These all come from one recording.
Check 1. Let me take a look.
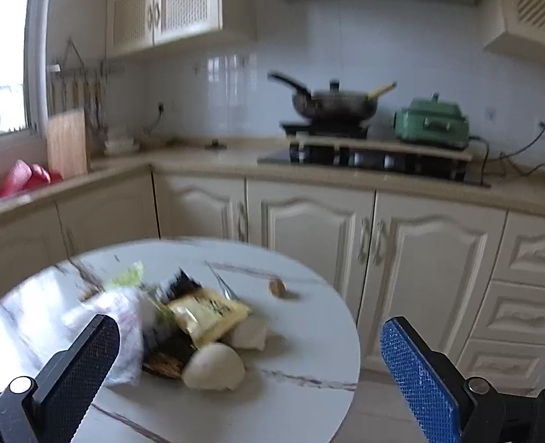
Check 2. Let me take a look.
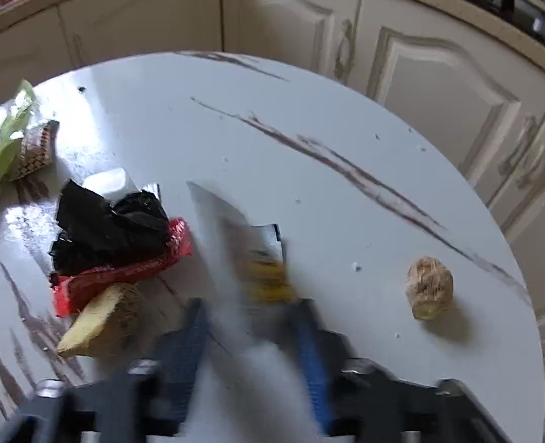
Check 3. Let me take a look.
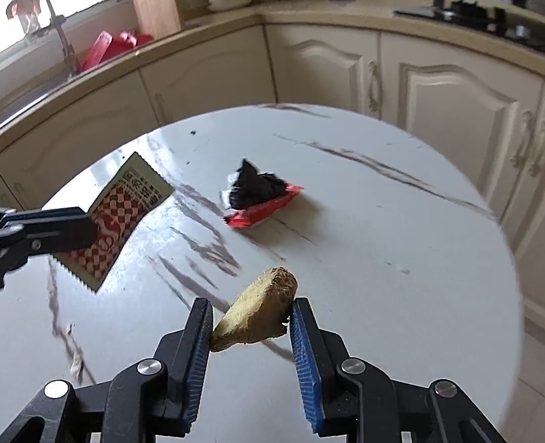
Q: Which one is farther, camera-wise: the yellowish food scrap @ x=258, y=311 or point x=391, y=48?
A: point x=391, y=48
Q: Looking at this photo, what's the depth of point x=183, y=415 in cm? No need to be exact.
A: 7
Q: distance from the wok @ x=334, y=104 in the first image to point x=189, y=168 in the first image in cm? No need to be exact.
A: 54
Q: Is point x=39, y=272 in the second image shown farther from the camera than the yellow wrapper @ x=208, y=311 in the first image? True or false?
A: False.
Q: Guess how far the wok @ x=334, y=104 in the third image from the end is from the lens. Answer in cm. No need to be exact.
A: 97
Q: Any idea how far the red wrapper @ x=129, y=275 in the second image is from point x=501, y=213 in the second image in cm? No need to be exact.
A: 70
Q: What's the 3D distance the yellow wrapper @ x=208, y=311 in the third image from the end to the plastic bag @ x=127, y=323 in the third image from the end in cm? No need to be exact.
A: 10
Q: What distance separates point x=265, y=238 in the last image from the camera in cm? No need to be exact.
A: 27
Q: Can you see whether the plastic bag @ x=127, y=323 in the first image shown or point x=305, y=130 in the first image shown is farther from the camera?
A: point x=305, y=130 in the first image shown
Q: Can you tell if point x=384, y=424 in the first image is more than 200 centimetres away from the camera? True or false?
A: False.
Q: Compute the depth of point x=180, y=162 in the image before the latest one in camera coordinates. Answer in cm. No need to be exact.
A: 18
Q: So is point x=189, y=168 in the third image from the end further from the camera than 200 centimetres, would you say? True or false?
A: False.
